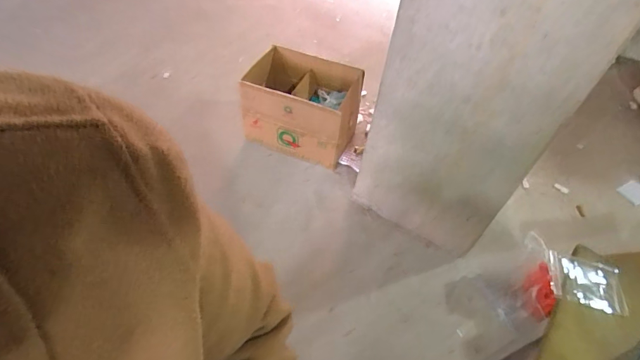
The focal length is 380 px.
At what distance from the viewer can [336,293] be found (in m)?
1.202

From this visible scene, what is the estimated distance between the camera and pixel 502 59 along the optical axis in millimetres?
826

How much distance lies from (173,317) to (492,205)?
1.075 m

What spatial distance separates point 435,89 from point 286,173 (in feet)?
2.375

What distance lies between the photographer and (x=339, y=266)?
1269 millimetres

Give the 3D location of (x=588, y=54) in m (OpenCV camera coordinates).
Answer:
(0.520, -0.243, 0.737)

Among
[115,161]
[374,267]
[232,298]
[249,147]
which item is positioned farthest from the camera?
[249,147]

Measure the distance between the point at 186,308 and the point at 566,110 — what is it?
34.45 inches

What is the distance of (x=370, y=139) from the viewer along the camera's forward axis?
118.2cm

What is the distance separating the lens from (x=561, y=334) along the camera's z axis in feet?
1.473

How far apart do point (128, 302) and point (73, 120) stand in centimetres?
8.7

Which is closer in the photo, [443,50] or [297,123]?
[443,50]

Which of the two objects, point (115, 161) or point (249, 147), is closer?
point (115, 161)

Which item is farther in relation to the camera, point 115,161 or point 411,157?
point 411,157

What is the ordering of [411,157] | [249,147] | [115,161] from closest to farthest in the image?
[115,161] < [411,157] < [249,147]

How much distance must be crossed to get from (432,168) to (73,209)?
107.2cm

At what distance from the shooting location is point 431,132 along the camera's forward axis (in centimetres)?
104.1

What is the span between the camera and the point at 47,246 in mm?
150

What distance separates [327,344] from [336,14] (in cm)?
176.7

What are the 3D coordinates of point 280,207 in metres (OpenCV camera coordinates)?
(-0.150, 0.104, 1.443)

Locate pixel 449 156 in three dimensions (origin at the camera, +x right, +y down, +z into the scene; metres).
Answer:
(0.361, -0.066, 1.064)

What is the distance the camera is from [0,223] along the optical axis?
0.464 ft

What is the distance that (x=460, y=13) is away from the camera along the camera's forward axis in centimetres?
81.7
